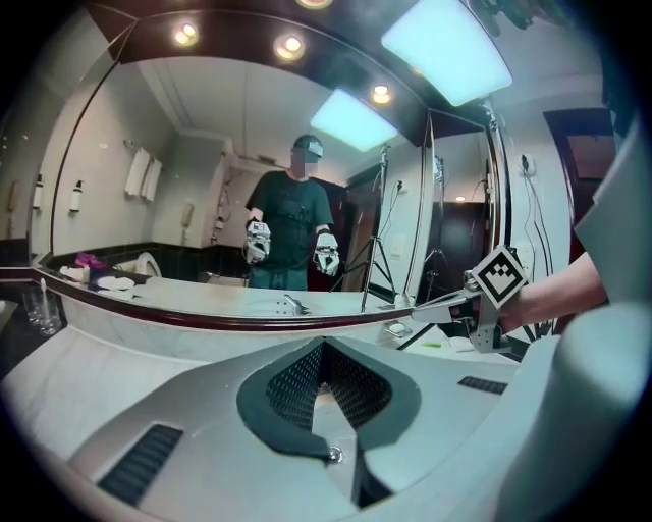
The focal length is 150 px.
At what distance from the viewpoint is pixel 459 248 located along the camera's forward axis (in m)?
0.716

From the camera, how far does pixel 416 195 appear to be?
0.942m

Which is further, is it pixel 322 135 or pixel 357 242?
pixel 357 242

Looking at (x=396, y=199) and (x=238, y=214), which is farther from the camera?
(x=238, y=214)

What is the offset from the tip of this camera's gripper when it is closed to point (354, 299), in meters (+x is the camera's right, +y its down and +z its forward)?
(0.214, 0.224, 0.940)

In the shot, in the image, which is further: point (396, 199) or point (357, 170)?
point (357, 170)

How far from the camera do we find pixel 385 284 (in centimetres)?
107.9

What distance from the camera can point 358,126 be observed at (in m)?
0.683

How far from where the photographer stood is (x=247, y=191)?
2026 millimetres

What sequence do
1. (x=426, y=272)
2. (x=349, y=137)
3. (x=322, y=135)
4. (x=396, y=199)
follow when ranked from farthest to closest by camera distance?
1. (x=322, y=135)
2. (x=396, y=199)
3. (x=426, y=272)
4. (x=349, y=137)

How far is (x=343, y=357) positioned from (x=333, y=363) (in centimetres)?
1.5

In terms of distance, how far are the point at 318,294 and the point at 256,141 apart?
1821mm

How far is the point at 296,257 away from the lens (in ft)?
3.159

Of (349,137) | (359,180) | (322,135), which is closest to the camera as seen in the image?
(349,137)

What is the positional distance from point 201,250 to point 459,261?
221.2 cm

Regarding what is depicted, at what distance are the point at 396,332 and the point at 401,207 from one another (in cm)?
92.8

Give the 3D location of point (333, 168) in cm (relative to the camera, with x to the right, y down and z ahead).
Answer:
(16.0, -130.7, 201.0)

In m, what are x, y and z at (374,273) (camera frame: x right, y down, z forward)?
(0.416, 0.112, 1.192)

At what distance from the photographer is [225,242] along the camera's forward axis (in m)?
2.027

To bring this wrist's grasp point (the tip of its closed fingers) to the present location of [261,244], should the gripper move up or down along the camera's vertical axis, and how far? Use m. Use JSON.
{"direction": "up", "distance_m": 0.119}

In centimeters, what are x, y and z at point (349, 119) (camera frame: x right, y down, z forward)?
(14.5, -74.1, 63.9)

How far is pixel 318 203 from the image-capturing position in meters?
0.949

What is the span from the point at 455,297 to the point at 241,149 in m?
2.334

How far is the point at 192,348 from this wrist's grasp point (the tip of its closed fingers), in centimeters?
37.6

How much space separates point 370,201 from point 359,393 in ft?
6.532

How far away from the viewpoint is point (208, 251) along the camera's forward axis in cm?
166.0

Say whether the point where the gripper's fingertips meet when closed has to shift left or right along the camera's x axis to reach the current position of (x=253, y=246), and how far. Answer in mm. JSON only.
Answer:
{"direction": "left", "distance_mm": 290}
